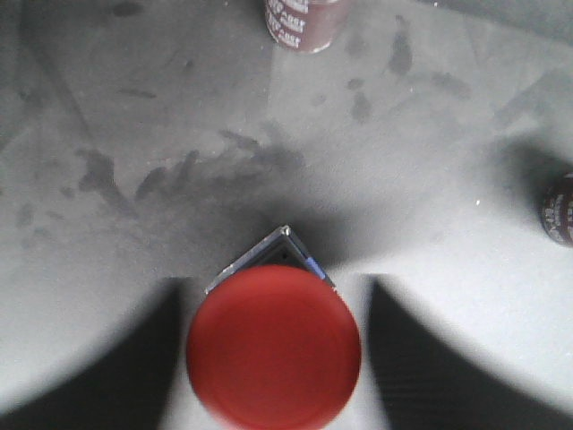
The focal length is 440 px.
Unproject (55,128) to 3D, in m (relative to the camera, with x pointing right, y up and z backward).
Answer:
(-0.087, 0.026, -0.175)

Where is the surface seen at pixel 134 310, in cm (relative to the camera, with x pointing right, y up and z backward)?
(-5.6, -4.5, -17.6)

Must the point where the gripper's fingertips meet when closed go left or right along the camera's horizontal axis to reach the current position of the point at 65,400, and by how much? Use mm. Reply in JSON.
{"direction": "left", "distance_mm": 31}

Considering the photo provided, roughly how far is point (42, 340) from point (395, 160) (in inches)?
6.16

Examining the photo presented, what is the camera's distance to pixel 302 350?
0.096 m

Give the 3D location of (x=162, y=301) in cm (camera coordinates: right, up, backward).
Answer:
(-2.6, -2.4, -10.0)

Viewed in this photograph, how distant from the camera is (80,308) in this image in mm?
176

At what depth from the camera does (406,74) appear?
0.177 metres

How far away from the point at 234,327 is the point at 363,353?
0.043m

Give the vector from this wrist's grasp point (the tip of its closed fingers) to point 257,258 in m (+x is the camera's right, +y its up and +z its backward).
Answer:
(-0.008, 0.007, -0.045)

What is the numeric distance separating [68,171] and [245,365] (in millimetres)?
119

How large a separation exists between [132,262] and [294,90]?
93 mm

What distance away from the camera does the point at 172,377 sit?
0.349ft

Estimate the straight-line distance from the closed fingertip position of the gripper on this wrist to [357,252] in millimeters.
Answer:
65

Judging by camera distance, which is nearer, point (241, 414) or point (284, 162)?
point (241, 414)

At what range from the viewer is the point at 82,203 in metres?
0.175

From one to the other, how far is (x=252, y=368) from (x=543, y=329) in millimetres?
141

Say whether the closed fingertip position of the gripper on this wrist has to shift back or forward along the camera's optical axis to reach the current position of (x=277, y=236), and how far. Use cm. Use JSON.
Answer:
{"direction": "forward", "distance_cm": 4.6}

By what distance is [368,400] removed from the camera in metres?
0.178

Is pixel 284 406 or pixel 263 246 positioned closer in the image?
pixel 284 406

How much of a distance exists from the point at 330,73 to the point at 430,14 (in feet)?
0.149

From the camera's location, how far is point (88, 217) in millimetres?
176

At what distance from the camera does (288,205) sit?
17.6cm

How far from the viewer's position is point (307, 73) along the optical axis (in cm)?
17.6
